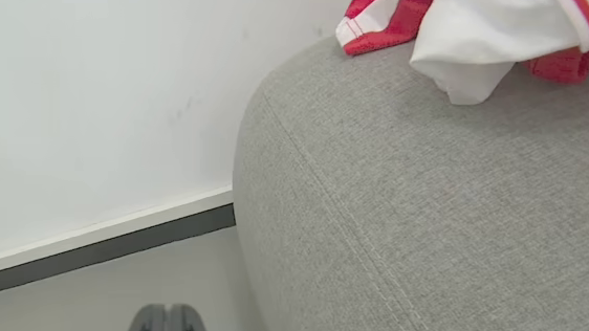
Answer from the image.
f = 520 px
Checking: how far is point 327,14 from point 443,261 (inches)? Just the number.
21

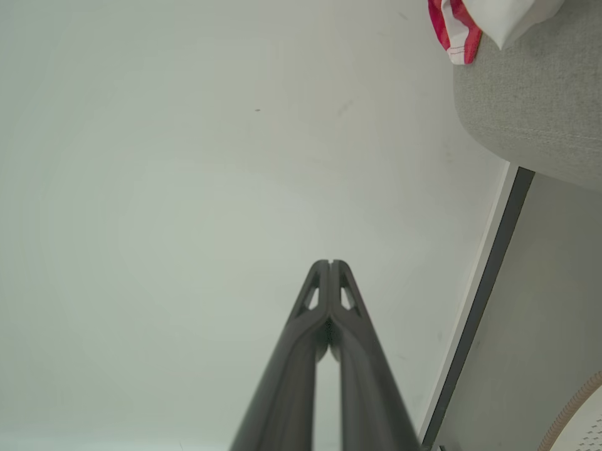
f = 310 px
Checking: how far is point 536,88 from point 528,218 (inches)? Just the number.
21

